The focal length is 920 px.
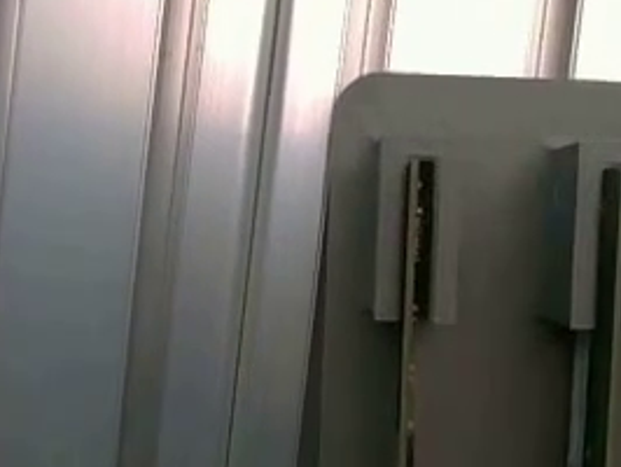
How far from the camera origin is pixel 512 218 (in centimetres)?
19.2

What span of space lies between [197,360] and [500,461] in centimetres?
6.8

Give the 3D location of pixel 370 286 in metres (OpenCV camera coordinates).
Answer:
(0.013, 0.011, 0.193)

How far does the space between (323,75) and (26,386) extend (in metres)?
0.09

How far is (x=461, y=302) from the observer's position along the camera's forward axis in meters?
0.19

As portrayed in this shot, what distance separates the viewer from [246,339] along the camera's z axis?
20.0 cm

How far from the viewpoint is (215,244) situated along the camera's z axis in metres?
0.20

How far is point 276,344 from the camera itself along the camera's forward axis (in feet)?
0.65

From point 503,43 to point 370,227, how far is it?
4.9 cm

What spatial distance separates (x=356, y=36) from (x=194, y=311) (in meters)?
0.07

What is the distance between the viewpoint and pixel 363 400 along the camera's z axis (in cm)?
19.4

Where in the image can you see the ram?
(412, 365)

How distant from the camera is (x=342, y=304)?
195 mm

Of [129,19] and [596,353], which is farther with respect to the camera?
[129,19]

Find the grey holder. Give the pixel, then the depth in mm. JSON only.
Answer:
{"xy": [496, 152], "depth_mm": 193}

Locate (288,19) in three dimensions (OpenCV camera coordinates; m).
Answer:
(-0.005, -0.046, 0.200)

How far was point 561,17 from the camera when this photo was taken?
0.659 ft
